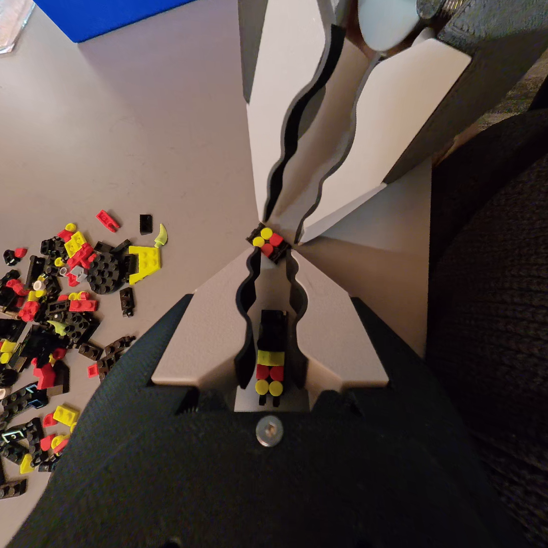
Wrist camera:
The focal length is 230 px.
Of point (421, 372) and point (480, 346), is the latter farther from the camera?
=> yes
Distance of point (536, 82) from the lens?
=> 33.6 in
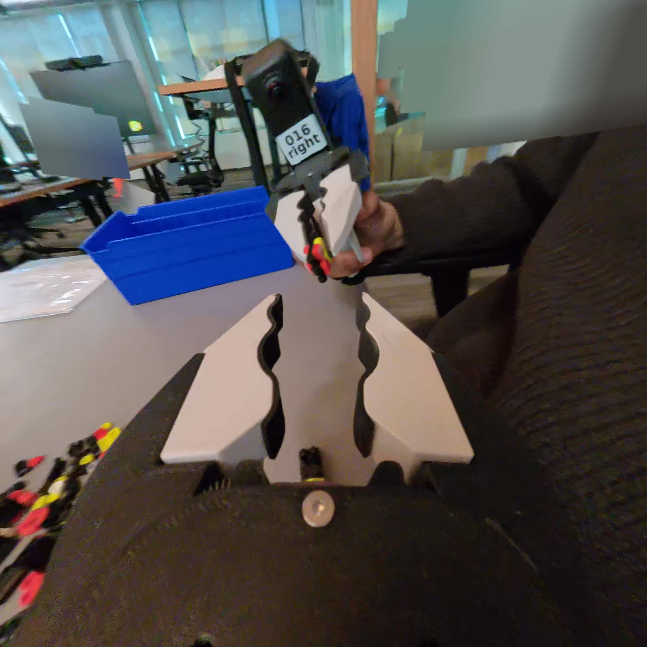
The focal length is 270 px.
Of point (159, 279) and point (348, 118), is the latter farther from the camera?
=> yes
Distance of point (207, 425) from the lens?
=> 2.7 in
